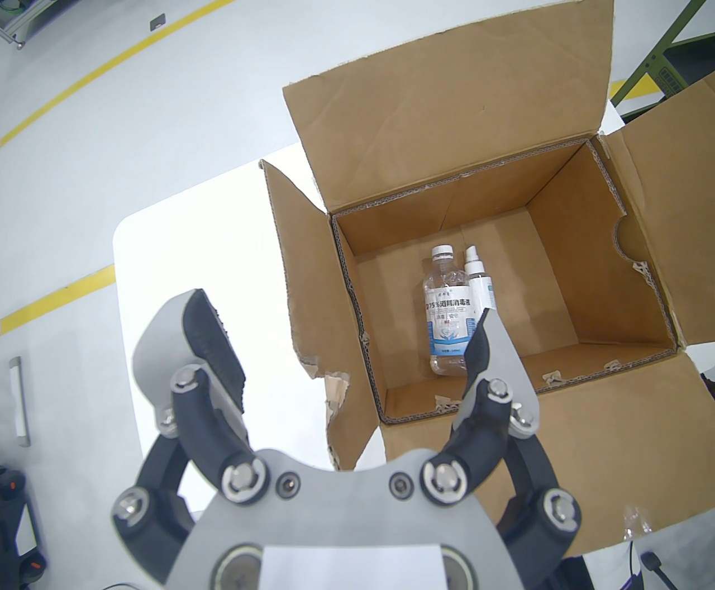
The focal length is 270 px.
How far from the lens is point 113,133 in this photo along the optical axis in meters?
1.393

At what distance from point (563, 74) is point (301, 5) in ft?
5.922

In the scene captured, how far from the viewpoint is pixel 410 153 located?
0.268 metres

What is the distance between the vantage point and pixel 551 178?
1.121ft

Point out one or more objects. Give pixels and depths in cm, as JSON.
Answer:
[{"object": "box", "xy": [447, 184], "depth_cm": 29.7}]

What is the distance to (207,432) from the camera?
69 mm

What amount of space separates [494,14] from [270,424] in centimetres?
189.8

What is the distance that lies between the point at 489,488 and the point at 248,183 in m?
0.567

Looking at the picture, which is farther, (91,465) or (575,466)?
(91,465)

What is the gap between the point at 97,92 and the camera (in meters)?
1.469

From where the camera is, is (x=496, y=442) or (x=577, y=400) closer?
(x=496, y=442)

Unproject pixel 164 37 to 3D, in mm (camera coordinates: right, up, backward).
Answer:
(-1105, 1564, -1449)

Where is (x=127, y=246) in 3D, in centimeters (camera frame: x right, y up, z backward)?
(-46.2, 10.7, -53.7)

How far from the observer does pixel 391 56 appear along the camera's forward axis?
0.217 metres

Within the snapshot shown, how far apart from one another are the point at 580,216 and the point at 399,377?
0.320 metres

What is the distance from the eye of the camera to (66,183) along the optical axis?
1.398 meters

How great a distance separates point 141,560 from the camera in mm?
55

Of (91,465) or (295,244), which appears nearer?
(295,244)
